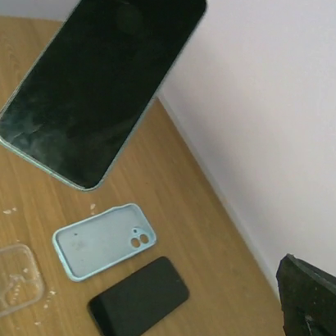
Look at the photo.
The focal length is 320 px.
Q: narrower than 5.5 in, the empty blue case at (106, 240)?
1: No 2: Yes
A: 2
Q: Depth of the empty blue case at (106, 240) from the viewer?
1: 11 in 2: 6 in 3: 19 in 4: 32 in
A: 3
